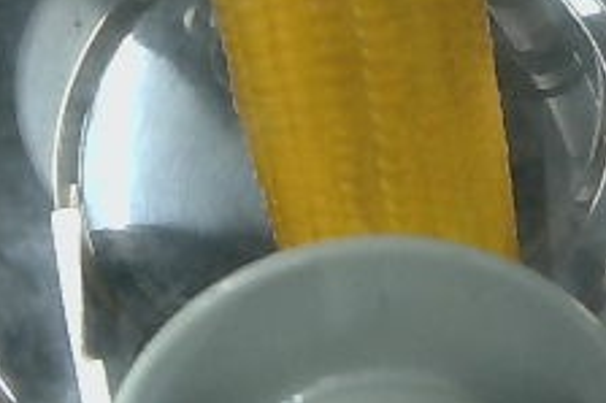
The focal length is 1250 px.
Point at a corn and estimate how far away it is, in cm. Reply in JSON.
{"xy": [366, 55], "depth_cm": 22.3}
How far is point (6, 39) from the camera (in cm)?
22.8
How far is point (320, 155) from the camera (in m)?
0.227
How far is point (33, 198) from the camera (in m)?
0.245
